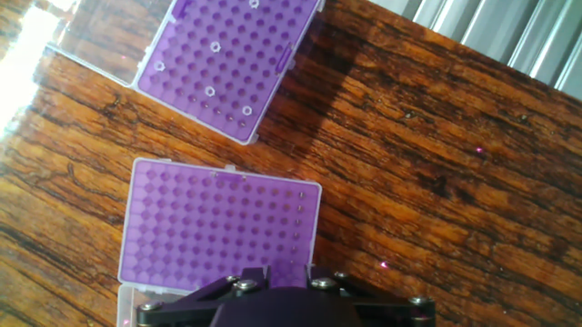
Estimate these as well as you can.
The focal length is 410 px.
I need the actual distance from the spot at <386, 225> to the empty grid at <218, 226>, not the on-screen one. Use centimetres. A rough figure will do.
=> 12 centimetres
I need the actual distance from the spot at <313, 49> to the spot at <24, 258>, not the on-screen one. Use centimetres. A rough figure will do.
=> 27 centimetres
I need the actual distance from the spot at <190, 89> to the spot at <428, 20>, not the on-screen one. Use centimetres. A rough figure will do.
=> 18 centimetres
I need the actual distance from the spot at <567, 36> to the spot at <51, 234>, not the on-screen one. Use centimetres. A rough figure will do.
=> 42 centimetres
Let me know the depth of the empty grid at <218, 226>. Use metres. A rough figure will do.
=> 0.27 metres
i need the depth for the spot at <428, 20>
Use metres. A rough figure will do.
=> 0.31 metres
